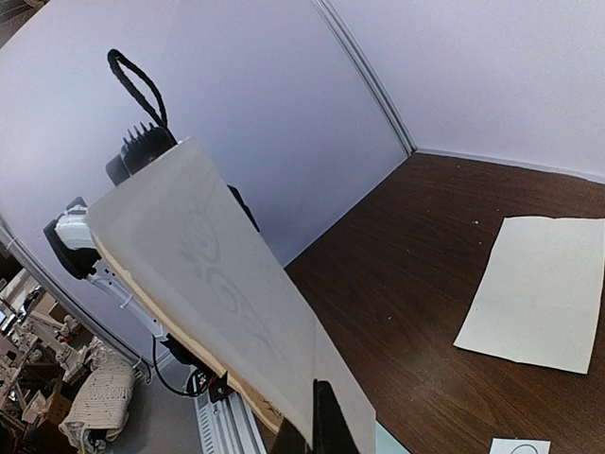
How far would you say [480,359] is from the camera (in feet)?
1.132

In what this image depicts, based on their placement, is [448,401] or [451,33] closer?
[448,401]

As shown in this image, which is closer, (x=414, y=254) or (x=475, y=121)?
(x=414, y=254)

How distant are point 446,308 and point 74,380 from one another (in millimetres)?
1493

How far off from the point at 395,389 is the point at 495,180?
0.454 m

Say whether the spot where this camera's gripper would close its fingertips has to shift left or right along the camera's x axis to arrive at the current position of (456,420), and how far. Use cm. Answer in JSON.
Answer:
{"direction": "right", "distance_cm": 17.5}

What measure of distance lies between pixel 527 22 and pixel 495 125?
25.2 centimetres

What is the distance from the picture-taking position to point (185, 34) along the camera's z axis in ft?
2.067

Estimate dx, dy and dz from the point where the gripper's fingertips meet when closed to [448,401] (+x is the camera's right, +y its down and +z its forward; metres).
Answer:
(0.174, 0.164, 0.237)

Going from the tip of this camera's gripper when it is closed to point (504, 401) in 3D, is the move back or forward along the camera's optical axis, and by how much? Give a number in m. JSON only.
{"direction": "forward", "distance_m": 0.191}

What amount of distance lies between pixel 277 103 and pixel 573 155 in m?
0.672

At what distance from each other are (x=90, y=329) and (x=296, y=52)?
913 millimetres

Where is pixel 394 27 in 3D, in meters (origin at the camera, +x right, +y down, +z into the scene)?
(0.199, -0.446, 0.615)

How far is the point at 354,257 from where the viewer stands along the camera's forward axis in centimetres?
67.2

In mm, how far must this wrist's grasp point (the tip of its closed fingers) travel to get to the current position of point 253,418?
483

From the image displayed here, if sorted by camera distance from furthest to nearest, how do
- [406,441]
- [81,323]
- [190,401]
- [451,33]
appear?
[81,323] > [190,401] > [451,33] > [406,441]

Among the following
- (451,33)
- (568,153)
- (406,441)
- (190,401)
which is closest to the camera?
(406,441)

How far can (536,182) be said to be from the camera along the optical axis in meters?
0.498

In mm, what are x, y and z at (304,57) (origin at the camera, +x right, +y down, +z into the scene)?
(-5, -433, 755)

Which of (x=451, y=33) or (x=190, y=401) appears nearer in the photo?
(x=451, y=33)

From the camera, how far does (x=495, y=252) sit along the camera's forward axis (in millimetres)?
452

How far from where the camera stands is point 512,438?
0.244 m

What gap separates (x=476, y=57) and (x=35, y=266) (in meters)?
1.102

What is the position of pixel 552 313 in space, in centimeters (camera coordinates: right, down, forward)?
(31.5, 11.4, 31.7)

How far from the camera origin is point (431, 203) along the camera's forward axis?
65.2 centimetres

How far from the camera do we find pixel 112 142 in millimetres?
628

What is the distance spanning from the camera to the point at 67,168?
599 millimetres
